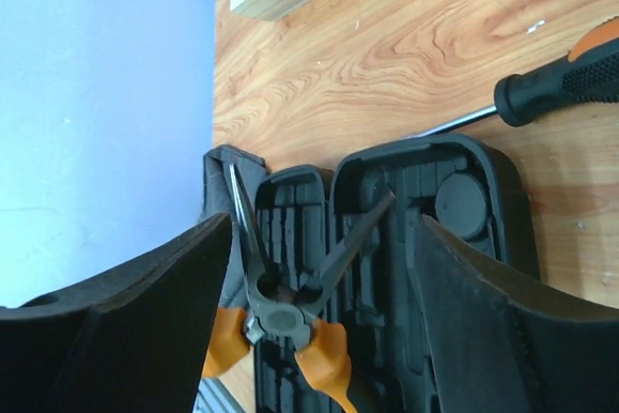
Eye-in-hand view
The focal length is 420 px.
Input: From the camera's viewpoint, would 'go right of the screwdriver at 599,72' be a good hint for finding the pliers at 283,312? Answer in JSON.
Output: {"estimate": "no"}
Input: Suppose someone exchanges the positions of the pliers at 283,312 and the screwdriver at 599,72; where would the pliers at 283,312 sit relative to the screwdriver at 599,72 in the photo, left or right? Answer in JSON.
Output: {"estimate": "right"}
